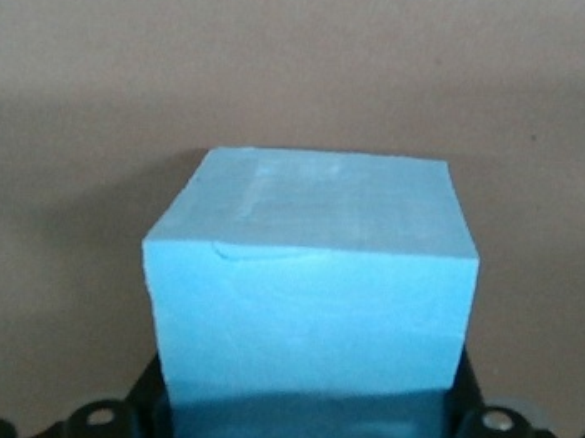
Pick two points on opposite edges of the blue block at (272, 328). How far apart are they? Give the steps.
Actual span ≈ 5.7 cm
Opposite edges: (155, 323), (463, 337)
Span in the image = √((463 - 155)² + (337 - 323)²) = 308 px
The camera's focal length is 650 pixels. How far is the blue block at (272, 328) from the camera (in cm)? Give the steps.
Distance from the camera = focal length × actual span / span in the image = 650 × 5.7 / 308 = 12.0 cm
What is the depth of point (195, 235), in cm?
11.4
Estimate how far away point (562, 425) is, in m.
0.22
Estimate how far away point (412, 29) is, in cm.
19.1
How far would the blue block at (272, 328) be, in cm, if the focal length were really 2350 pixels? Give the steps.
Distance from the camera = focal length × actual span / span in the image = 2350 × 5.7 / 308 = 43.5 cm
